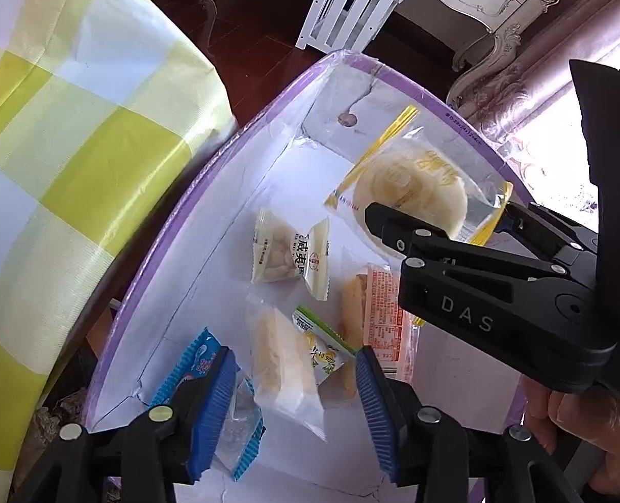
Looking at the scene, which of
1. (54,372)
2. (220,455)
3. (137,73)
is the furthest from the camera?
(220,455)

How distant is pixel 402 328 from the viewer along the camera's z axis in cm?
21.9

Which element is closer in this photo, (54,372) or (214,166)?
(54,372)

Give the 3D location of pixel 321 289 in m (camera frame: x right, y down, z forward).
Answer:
(0.009, 0.029, 0.234)

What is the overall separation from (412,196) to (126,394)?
21.7 cm

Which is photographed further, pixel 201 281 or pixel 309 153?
pixel 309 153

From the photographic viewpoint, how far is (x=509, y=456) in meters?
0.05

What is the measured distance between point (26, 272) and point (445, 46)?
1.78m

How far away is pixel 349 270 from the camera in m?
0.28

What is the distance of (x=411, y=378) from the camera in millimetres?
218

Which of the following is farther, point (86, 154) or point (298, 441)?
point (298, 441)

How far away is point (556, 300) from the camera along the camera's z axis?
78mm

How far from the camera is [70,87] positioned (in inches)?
4.18

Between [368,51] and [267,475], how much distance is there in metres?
1.39

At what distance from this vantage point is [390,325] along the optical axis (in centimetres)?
21.9

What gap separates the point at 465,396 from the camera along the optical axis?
0.754 feet

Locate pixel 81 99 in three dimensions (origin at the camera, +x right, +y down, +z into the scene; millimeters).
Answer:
(-107, -76, 107)

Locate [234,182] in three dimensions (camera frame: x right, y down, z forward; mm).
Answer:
(-48, -45, 193)

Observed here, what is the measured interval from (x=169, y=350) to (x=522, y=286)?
0.23 metres

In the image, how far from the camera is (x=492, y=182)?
250mm

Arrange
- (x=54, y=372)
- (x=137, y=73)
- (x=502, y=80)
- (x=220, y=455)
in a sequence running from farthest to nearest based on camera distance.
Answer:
(x=502, y=80)
(x=220, y=455)
(x=137, y=73)
(x=54, y=372)

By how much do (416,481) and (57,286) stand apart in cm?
13.2

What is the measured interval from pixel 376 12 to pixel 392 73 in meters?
0.84
